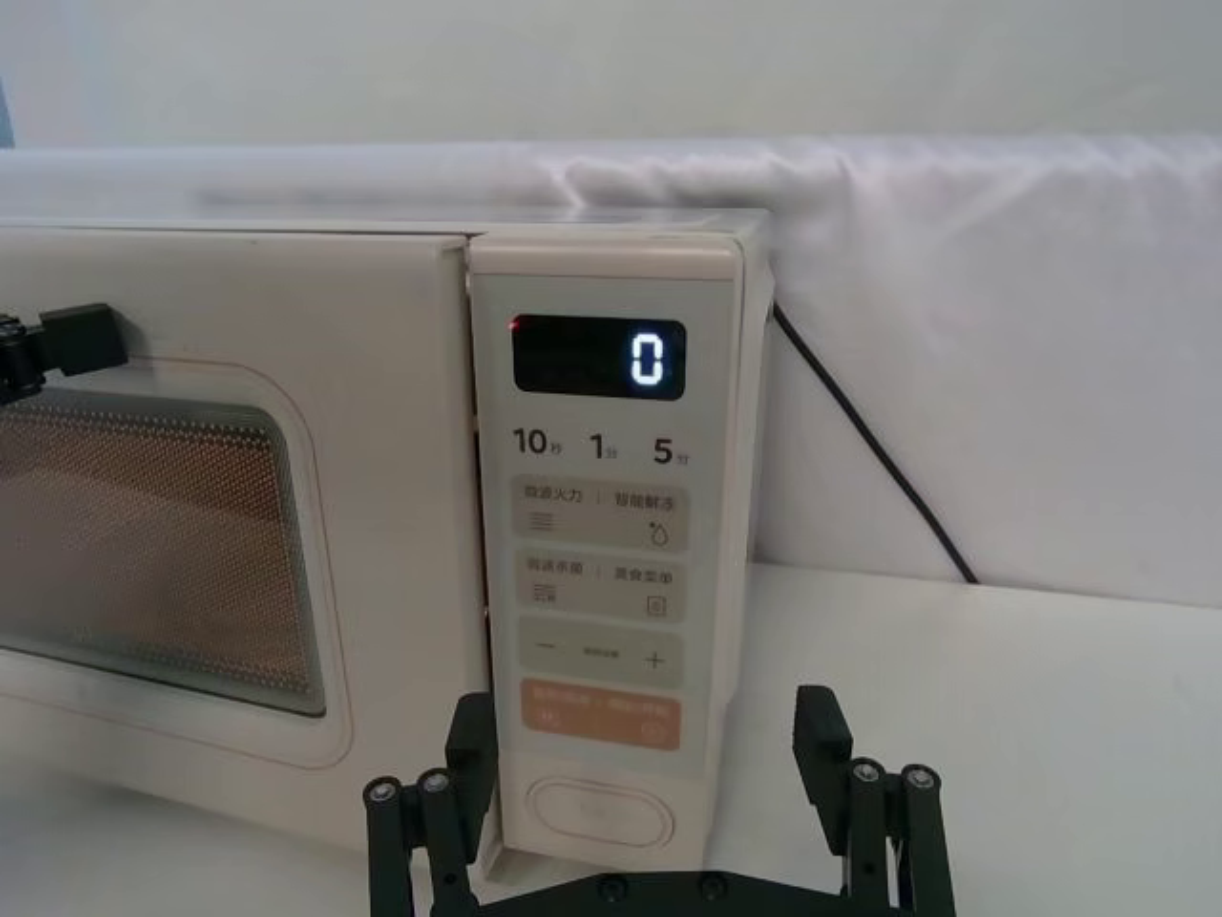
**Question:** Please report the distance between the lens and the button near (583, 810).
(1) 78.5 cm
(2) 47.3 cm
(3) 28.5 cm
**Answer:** 3

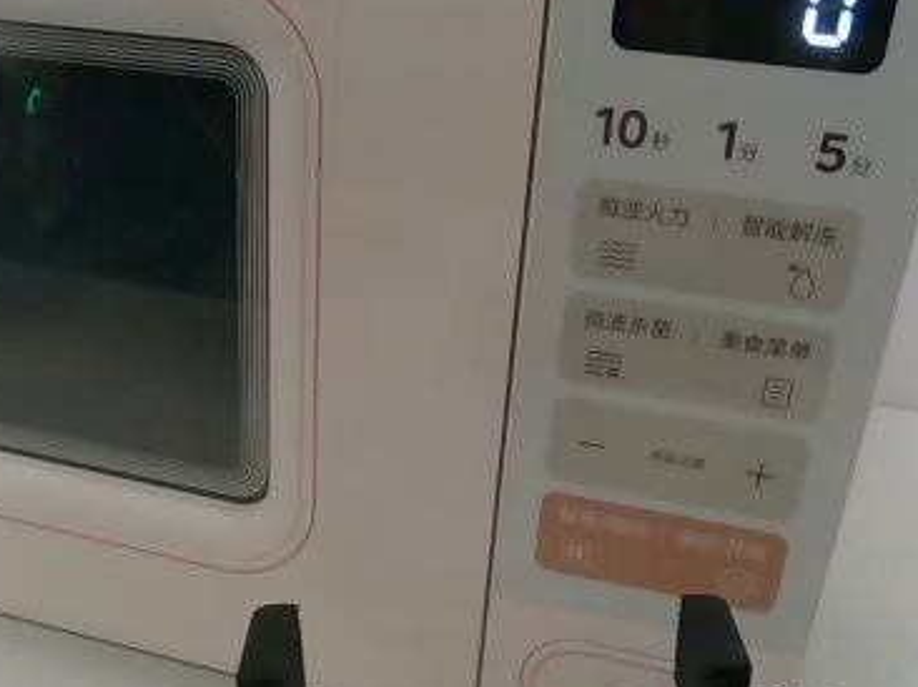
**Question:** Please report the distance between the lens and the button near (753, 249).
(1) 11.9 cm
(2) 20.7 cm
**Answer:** 2

